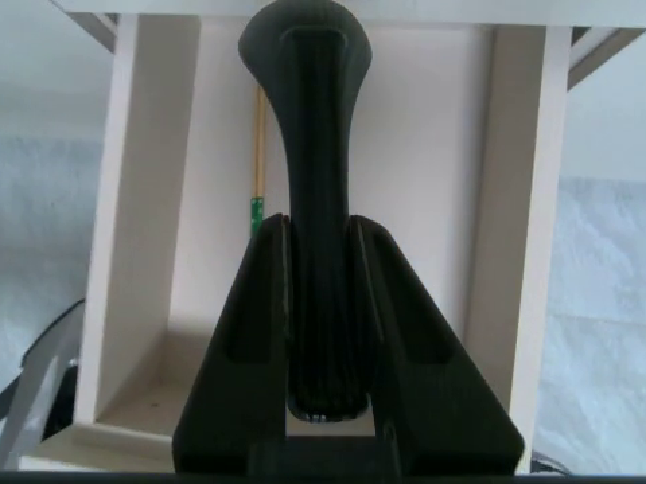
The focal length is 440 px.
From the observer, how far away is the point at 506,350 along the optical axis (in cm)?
34.2

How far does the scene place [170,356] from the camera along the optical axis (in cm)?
47.5

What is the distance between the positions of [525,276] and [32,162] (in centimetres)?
91.4

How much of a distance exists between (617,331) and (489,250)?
50.6cm

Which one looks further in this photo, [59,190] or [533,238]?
[59,190]

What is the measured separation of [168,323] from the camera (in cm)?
47.7

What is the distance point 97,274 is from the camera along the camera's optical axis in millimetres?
365

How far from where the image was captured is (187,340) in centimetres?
47.5

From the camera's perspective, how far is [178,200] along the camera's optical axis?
47.6cm

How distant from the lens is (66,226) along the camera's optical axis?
2.784 feet

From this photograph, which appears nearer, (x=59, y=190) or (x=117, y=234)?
(x=117, y=234)

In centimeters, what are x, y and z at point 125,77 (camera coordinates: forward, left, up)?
(36.4, 17.0, 14.2)

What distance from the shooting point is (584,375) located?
767mm

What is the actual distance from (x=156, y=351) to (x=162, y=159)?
0.203m

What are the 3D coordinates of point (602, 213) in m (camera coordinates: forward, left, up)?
(0.747, -0.452, 0.047)

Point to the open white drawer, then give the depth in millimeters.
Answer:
(151, 269), 435 millimeters

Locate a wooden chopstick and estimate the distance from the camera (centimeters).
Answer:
(260, 153), 48.1 centimeters

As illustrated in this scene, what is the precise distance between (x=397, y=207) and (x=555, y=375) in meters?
0.514

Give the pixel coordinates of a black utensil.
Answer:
(306, 81)
